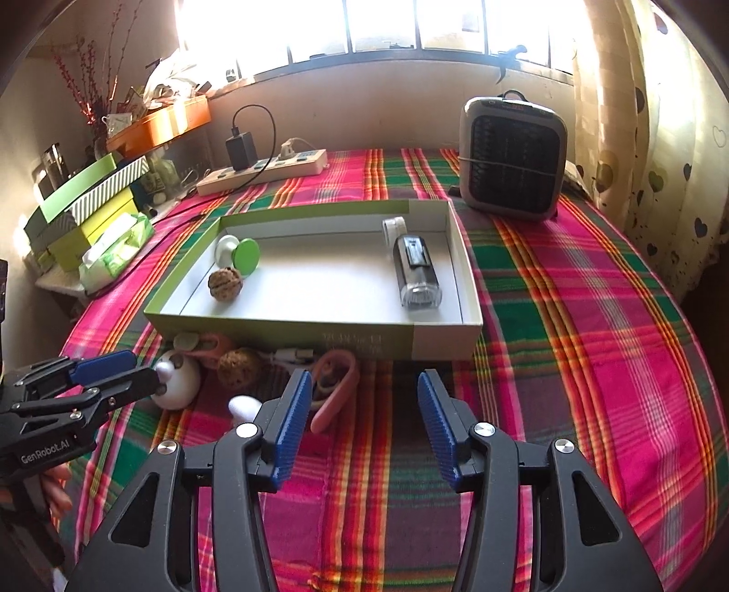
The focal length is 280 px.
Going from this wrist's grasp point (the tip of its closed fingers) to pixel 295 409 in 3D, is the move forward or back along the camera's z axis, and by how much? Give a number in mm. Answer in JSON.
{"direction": "back", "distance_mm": 38}

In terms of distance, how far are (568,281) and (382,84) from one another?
0.51 m

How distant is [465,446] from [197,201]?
559 mm

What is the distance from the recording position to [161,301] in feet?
0.62

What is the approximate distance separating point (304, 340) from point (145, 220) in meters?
0.39

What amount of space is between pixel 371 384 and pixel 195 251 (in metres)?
0.21

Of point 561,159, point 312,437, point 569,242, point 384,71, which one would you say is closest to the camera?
point 312,437

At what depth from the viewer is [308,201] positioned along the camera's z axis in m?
0.34

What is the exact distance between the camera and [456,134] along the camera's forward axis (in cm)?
47.5

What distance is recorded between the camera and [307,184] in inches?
15.35

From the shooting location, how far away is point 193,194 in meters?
0.48

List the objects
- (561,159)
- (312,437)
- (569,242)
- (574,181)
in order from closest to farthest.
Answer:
(312,437), (561,159), (569,242), (574,181)

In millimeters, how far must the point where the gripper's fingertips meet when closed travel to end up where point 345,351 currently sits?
30

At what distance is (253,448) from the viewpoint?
71mm

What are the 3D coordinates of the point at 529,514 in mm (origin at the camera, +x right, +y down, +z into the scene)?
(84, 106, 93)

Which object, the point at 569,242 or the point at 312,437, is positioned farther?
the point at 569,242

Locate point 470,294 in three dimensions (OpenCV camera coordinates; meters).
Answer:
(0.066, -0.007, 0.162)

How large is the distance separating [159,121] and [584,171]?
0.83 meters

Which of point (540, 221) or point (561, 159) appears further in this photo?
point (540, 221)

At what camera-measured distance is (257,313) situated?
20.7 cm

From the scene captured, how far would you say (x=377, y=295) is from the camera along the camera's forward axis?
0.21 metres

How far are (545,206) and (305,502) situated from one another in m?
0.33

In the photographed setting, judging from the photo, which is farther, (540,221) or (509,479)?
(540,221)

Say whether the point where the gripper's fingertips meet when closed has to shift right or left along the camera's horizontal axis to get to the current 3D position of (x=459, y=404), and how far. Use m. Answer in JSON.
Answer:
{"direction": "right", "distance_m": 0.033}

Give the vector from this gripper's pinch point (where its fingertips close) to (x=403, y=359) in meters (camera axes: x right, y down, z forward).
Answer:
(0.024, -0.003, 0.040)

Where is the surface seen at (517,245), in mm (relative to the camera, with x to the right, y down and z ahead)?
(151, -59, 238)

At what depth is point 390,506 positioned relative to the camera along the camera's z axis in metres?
0.11
